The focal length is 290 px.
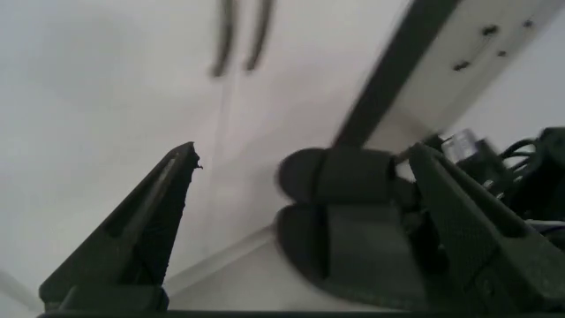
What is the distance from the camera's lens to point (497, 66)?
0.902m

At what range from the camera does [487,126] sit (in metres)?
1.048

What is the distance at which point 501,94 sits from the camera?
3.222 ft

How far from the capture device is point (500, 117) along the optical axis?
100.7 centimetres

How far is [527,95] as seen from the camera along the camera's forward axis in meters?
0.933

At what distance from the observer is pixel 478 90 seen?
3.233ft

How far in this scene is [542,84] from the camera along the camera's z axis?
2.936ft
